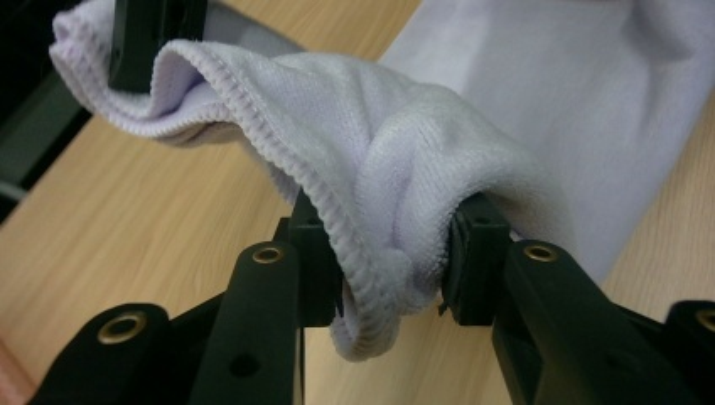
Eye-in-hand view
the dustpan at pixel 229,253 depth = Can't see any dustpan.
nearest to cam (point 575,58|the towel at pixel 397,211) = The towel at pixel 397,211.
